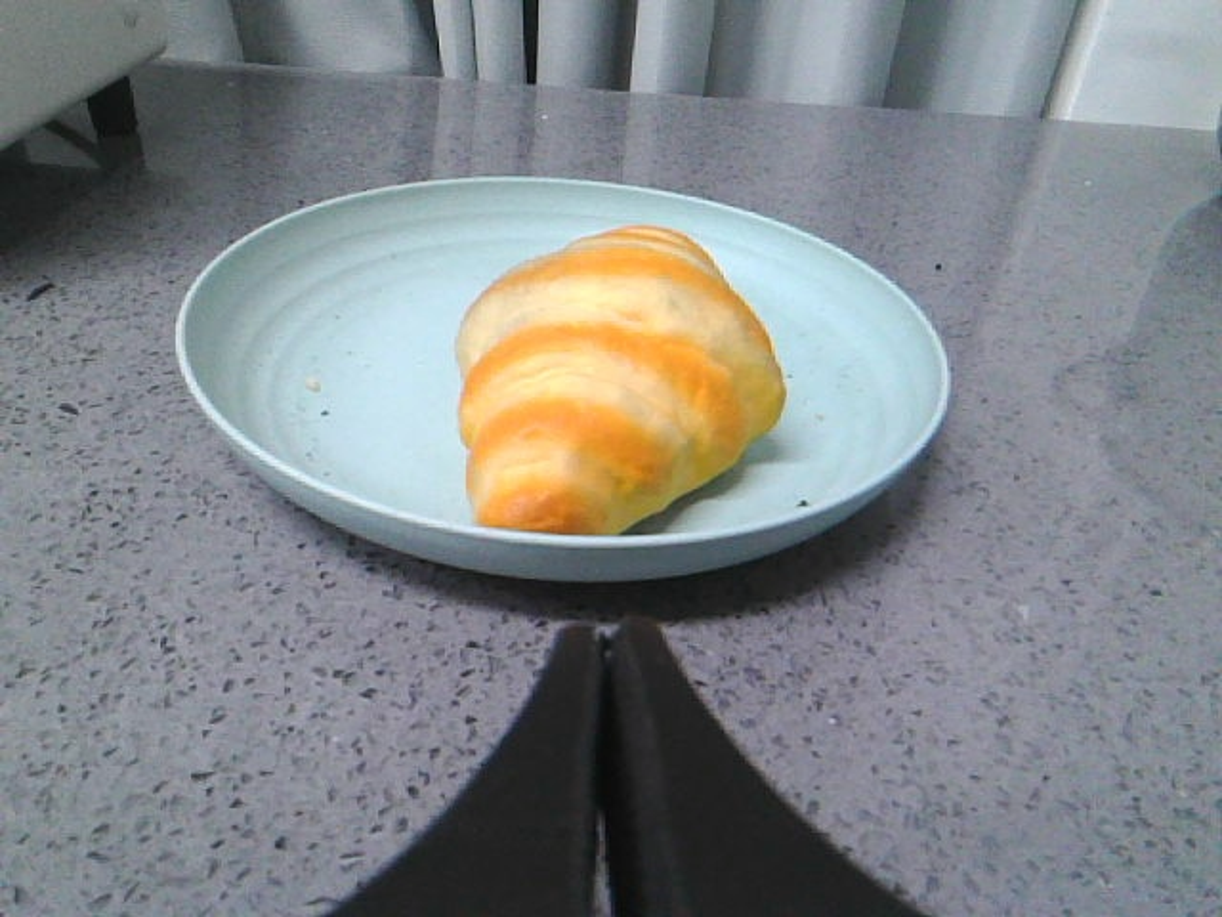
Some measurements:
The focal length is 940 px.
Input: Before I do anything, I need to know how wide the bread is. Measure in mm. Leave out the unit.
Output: 78
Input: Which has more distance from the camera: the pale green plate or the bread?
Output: pale green plate
